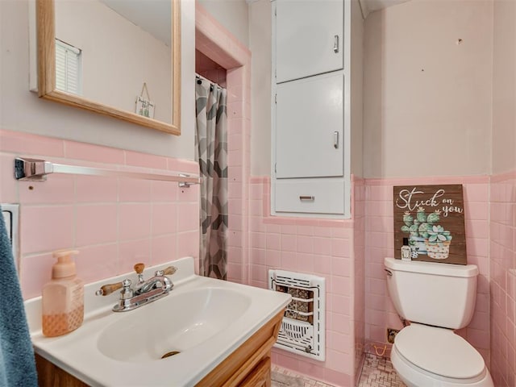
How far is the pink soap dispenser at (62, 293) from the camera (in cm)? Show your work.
Edge pixels: (63, 250), (62, 335)
Real span ≈ 20.4 cm
Apparent span = √((63 − 62)² + (335 − 250)²) = 85 px
Focal length ≈ 270 px
Depth = focal length × real span ÷ apparent span = 270 × 20.4 ÷ 85 = 64.8 cm
